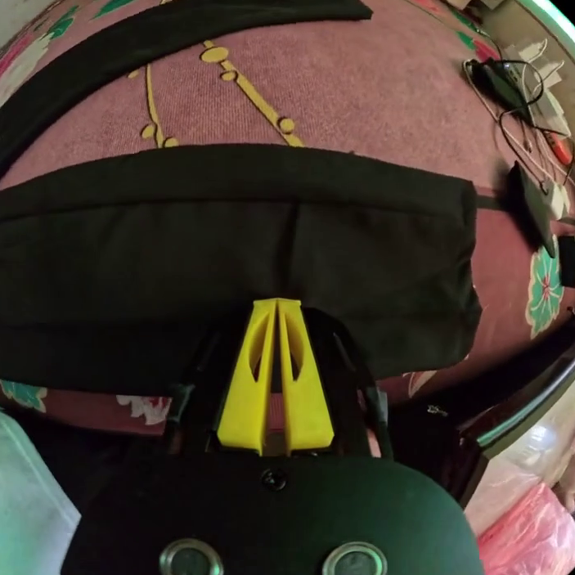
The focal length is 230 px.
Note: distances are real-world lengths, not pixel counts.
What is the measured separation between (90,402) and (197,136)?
1.241 ft

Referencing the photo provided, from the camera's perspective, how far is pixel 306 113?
0.746 feet

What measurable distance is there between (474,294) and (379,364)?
16.1 centimetres

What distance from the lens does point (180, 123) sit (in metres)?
0.216

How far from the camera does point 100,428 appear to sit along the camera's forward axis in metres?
0.231

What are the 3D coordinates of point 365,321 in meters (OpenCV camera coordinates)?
(0.081, 0.034, 0.230)

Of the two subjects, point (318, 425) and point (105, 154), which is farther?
point (105, 154)

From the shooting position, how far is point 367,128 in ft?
0.768

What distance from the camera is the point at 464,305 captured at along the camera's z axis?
232 mm

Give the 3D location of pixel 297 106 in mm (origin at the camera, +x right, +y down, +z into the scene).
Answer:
(15, -215, 226)

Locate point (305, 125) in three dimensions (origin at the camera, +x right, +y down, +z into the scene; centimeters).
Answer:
(2.3, -18.5, 22.8)

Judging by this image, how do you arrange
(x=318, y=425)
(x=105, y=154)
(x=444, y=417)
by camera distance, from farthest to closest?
(x=444, y=417)
(x=105, y=154)
(x=318, y=425)

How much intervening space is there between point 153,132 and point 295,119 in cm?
17.0

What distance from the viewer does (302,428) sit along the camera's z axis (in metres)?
0.060

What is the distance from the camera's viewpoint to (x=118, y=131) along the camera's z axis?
208 millimetres

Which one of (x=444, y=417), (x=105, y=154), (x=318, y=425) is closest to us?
(x=318, y=425)

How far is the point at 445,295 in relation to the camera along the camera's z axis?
23.4 cm

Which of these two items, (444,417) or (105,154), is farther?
(444,417)

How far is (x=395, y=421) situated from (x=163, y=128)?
0.509 m

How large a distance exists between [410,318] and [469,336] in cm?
9.5

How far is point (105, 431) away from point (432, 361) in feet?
1.521

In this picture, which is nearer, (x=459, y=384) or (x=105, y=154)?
(x=105, y=154)

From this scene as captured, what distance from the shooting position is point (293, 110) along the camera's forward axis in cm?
22.6
